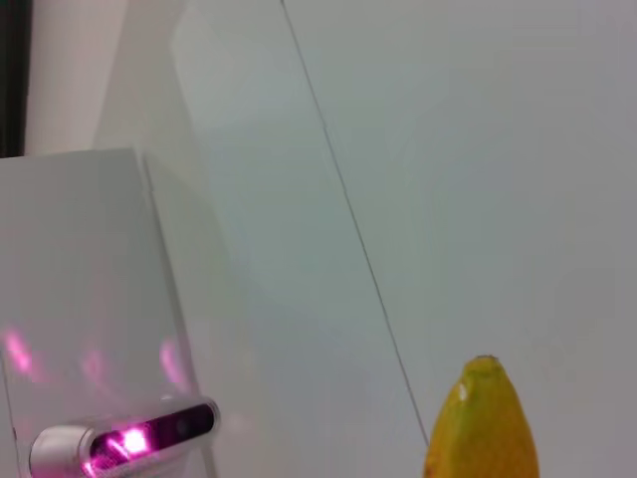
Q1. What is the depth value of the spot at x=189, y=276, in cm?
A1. Roughly 128.9cm.

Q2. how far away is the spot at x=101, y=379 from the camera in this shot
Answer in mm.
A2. 1298mm or so.

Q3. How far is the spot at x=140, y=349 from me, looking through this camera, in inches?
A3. The depth is 53.2in.

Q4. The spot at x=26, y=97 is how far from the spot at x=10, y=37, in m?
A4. About 0.398m, straight-line.

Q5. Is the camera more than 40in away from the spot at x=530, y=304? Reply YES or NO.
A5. NO

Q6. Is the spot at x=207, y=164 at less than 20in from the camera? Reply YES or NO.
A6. NO

